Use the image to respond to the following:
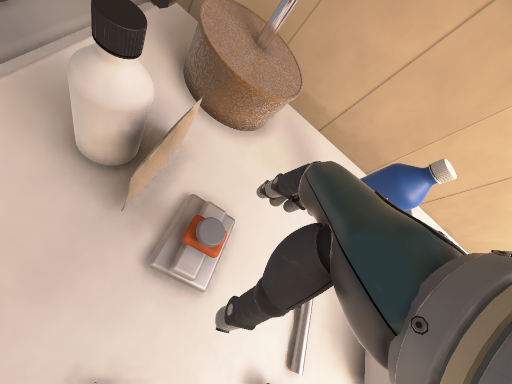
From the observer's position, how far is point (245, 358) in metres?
0.352

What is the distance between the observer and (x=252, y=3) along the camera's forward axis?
2.077 ft

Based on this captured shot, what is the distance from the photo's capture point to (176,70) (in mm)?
496

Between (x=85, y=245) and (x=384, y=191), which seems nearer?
(x=85, y=245)

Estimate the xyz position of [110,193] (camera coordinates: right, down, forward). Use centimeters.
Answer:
(-22.0, 0.2, 33.2)

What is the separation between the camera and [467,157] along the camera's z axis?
785 mm

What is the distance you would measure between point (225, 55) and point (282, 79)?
142mm

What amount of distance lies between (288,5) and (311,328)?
0.627 m

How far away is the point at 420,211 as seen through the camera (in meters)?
0.604

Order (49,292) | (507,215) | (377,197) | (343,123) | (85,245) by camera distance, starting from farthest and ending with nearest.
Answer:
(507,215)
(343,123)
(85,245)
(49,292)
(377,197)

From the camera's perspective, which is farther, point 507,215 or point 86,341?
point 507,215

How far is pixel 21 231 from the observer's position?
26.4 centimetres

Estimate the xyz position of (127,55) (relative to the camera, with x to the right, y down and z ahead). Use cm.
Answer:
(-12.3, -13.1, 21.0)

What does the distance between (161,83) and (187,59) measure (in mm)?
82

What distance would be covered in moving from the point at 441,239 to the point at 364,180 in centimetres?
46.6

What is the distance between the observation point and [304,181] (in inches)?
5.14

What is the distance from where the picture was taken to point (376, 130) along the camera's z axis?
81.0 centimetres

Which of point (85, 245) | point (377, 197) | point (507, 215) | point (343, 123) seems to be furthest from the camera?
point (507, 215)

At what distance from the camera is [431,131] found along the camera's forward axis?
754 mm

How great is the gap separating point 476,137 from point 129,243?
103.1 centimetres

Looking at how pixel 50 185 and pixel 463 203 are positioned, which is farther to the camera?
pixel 463 203

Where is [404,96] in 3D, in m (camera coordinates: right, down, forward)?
(0.471, -0.303, 0.698)

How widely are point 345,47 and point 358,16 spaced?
0.075m
